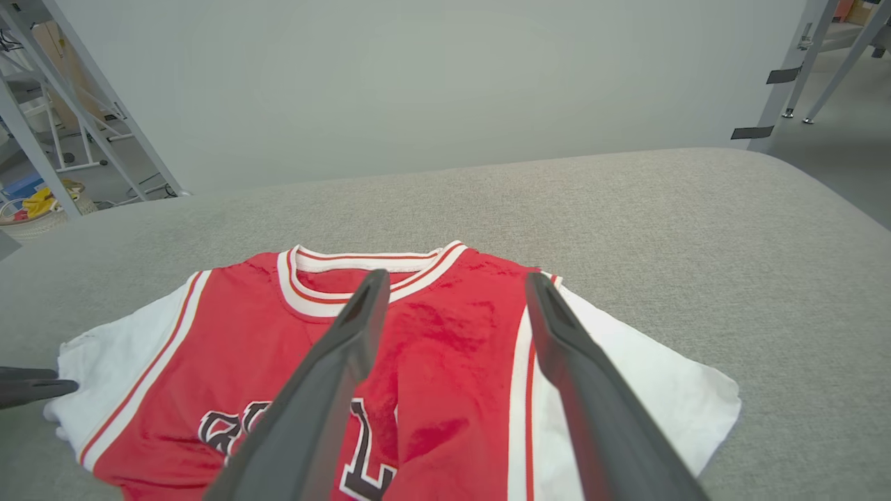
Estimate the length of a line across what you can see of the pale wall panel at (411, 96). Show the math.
Physical size ≈ 117.3 cm
Endpoints: (118, 96), (768, 96)
Size in pixels = 768 − 118 = 650 px
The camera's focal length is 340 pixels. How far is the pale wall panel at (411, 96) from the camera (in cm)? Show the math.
Depth = focal length × physical size ÷ size in pixels = 340 × 117.3 ÷ 650 = 61.4 cm
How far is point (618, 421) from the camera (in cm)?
6.2
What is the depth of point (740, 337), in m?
0.209
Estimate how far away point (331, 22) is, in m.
0.525
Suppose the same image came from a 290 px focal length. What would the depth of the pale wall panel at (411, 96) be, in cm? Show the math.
Depth = focal length × physical size ÷ size in pixels = 290 × 117.3 ÷ 650 = 52.3 cm
